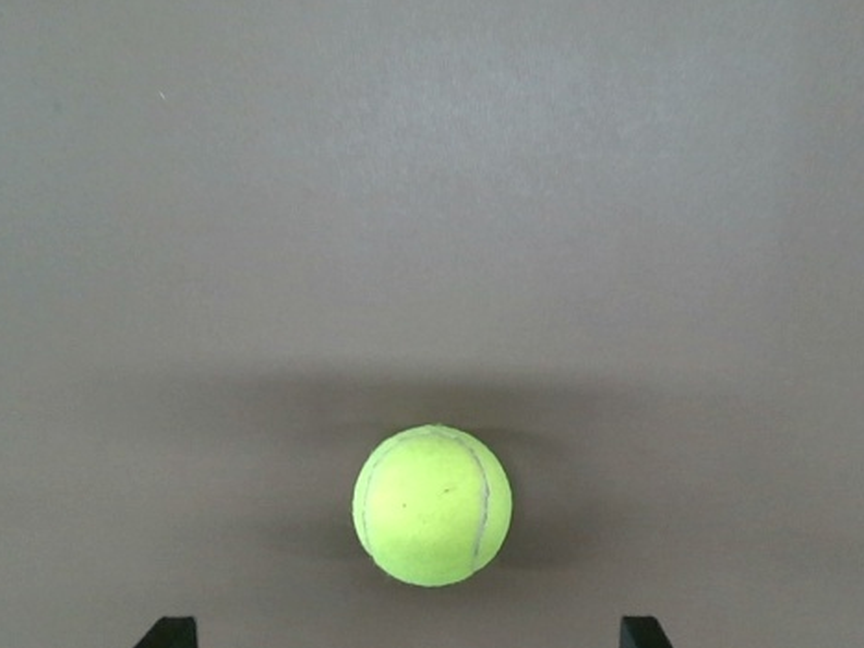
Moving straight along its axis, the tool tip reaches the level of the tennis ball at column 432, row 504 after 11 cm.
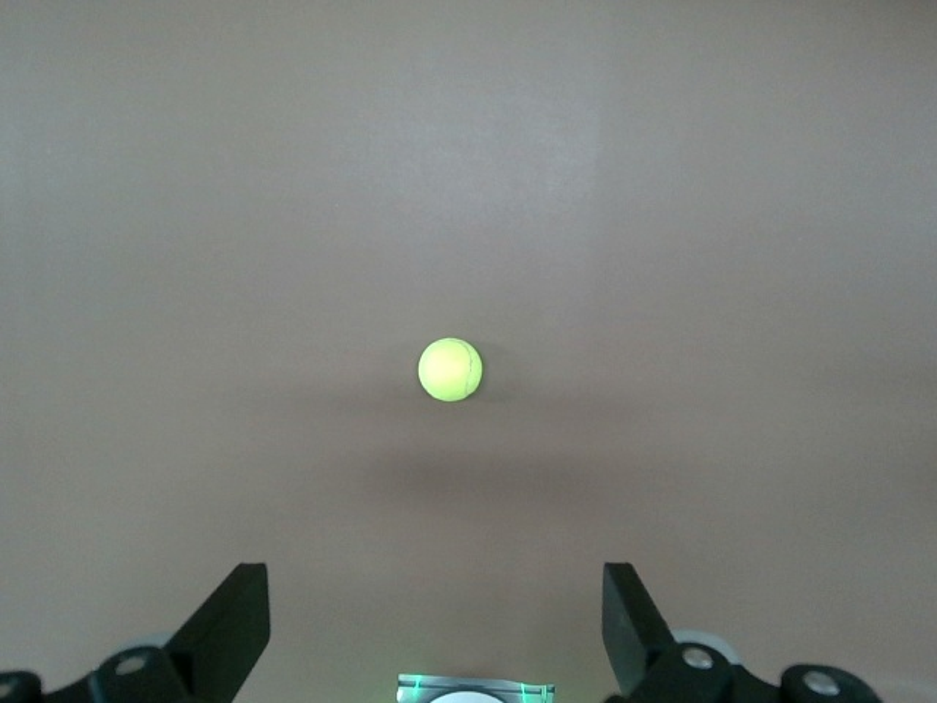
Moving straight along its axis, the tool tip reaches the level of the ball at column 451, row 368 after 41 cm.
